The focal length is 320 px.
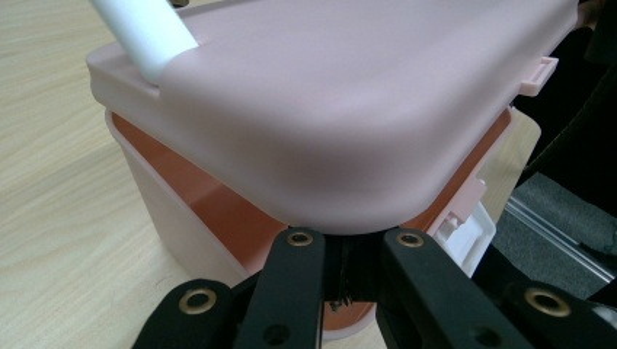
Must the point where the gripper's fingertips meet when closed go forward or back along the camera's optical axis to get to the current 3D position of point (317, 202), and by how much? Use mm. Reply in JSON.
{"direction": "back", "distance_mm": 32}

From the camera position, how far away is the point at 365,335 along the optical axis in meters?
0.233

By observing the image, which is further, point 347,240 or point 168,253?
point 168,253

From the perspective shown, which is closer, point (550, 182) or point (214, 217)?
point (214, 217)

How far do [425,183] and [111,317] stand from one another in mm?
222

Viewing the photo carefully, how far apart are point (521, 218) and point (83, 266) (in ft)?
4.699

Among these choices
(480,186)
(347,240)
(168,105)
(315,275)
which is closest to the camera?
(315,275)

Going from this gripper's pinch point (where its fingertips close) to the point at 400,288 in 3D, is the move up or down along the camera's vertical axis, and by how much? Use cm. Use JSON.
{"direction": "down", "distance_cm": 1.7}

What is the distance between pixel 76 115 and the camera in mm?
299

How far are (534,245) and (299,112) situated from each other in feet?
4.640

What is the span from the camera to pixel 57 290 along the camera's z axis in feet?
0.688

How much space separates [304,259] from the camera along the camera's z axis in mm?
66

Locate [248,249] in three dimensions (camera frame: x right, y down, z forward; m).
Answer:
(-0.048, 0.061, 0.255)

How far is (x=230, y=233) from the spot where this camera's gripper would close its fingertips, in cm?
17.0

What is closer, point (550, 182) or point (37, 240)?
point (37, 240)

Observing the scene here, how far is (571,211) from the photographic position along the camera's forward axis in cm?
130.1

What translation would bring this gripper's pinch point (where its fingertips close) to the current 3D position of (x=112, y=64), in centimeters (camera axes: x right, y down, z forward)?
(-9.9, -5.6, 3.0)

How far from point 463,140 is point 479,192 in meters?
0.089

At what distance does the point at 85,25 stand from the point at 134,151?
33.4 centimetres

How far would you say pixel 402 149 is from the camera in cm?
7.6

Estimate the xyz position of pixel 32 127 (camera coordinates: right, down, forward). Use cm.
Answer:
(-24.7, -4.2, 28.2)

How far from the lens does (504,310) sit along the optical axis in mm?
58

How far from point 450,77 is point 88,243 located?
0.260 m

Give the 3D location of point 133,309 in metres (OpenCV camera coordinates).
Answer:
(-0.118, 0.092, 0.212)

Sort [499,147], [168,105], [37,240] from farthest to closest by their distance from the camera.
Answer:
[499,147], [37,240], [168,105]

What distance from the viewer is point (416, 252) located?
0.069 metres

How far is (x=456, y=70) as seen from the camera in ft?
0.303
